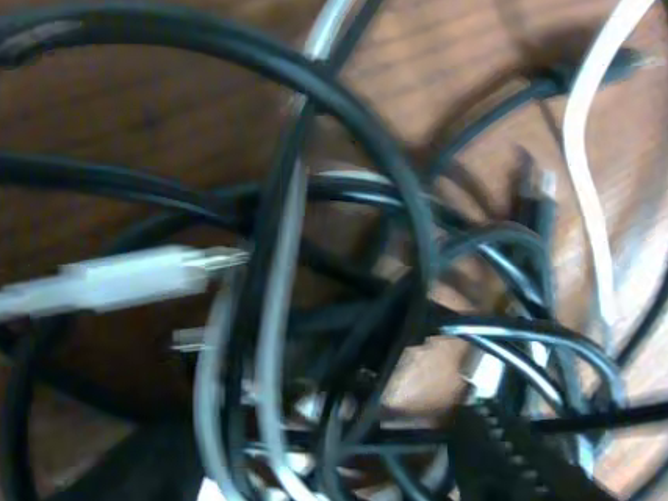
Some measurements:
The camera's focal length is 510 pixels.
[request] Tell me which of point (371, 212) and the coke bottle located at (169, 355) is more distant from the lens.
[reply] coke bottle not found
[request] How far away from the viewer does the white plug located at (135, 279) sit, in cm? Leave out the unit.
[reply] 8.5
